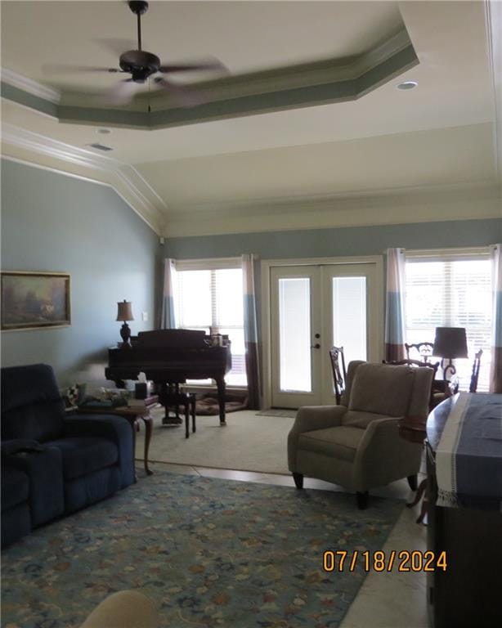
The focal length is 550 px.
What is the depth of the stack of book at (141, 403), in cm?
469.5
